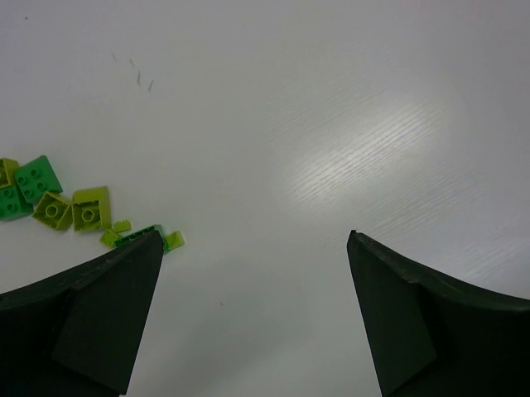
The bright green brick located at (91, 203): how far in front of the fingers, along the direction the hand points?
=> 14.2 cm
Distance of the narrow dark green lego located at (13, 207) from the gripper fingertips?
=> 33.0 cm
Looking at the gripper, is the bright green brick located at (91, 203) off to its left or its right?
=> left
